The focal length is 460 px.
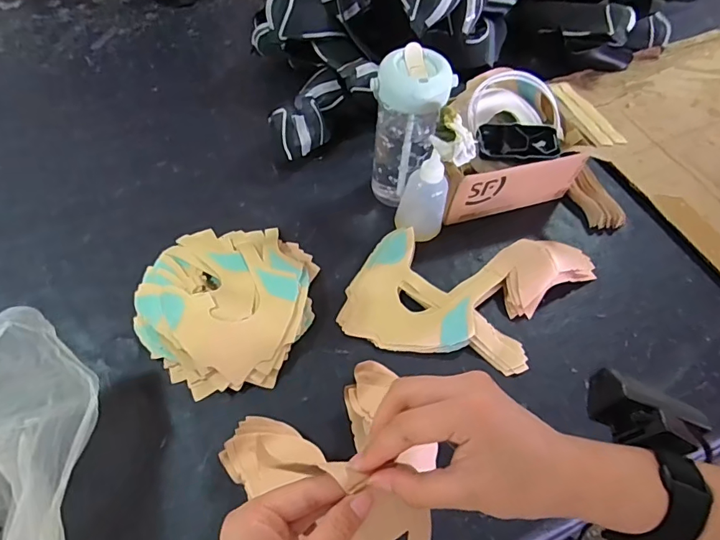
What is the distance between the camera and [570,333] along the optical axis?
23.34 inches

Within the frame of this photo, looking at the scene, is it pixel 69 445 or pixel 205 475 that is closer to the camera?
pixel 69 445

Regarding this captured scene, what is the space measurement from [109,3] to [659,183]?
1070 millimetres

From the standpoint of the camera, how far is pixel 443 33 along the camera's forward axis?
815mm

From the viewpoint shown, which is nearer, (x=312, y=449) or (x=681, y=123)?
(x=312, y=449)

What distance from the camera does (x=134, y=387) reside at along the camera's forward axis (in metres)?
0.525

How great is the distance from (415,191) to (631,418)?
0.386 m

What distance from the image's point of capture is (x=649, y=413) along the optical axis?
0.284 m

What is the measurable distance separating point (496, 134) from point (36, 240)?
64.6 cm

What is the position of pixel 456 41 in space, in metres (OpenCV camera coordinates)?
(0.170, -0.402, 0.808)

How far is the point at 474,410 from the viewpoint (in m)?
0.234

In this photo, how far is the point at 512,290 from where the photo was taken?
60.0 cm

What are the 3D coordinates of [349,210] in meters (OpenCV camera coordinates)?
(-0.016, -0.089, 0.689)

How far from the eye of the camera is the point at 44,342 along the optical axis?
0.449 meters

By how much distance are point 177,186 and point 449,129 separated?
413 millimetres

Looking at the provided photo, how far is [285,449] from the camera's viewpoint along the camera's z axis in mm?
453

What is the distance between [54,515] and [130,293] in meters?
0.270

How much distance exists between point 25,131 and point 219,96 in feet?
0.995

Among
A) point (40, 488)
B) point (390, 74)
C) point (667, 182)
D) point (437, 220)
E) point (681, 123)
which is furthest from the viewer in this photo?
point (681, 123)

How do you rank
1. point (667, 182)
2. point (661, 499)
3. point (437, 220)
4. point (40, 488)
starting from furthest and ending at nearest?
point (667, 182) > point (437, 220) > point (40, 488) > point (661, 499)

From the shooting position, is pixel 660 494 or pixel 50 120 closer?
pixel 660 494

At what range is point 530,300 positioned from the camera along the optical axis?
0.594 meters

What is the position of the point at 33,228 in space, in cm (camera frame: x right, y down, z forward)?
(-45.2, -5.8, 63.5)
